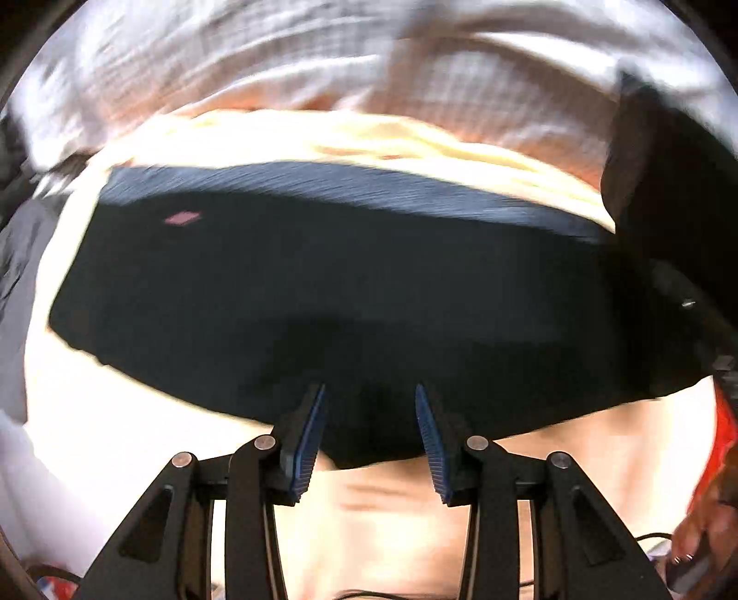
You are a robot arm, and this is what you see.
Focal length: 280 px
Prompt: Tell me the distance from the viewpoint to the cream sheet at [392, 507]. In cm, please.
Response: Roughly 17.3 cm

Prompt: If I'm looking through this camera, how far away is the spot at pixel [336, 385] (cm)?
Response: Roughly 18.1 cm

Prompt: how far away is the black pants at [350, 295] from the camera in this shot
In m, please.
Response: Roughly 0.198 m

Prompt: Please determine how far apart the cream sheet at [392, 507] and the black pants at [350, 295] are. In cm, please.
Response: Roughly 16.0 cm

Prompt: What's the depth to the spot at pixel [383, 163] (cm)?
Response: Roughly 24.1 cm

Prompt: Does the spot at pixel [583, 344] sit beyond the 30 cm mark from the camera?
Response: No

